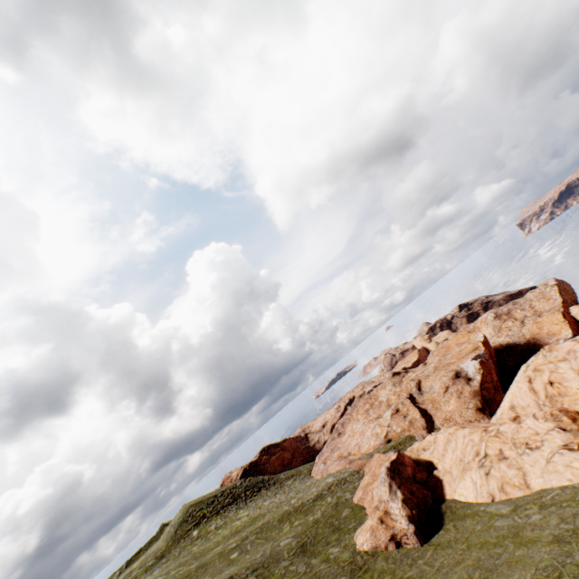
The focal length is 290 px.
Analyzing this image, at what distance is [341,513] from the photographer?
25484 mm

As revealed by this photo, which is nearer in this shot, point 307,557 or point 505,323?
point 307,557

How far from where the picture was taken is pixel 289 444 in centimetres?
6944

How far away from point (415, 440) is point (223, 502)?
33.0 meters

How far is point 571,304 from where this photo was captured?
2110 inches

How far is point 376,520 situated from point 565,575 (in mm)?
12846

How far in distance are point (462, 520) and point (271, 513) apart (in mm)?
24300

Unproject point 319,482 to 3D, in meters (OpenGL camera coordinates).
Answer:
(3.97, -25.29, -37.91)

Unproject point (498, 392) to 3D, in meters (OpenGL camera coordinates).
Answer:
(26.20, -12.90, -36.38)

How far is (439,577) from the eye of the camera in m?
13.3

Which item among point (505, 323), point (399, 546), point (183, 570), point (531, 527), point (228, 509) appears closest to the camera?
point (531, 527)

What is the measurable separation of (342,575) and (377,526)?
3917 mm

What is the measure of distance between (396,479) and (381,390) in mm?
47763

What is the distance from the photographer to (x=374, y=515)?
21188mm

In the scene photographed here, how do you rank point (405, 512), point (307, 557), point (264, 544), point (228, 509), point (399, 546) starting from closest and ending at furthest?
point (399, 546)
point (405, 512)
point (307, 557)
point (264, 544)
point (228, 509)

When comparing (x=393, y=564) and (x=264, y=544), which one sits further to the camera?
(x=264, y=544)

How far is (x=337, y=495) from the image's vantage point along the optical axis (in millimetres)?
30328

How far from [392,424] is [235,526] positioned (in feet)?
83.0

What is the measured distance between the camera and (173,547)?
41.8m

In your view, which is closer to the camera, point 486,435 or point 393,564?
point 393,564

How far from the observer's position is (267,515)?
112 ft

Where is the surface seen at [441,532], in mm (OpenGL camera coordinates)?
(9111, -14605, -17406)

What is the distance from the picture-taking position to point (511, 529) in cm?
1381
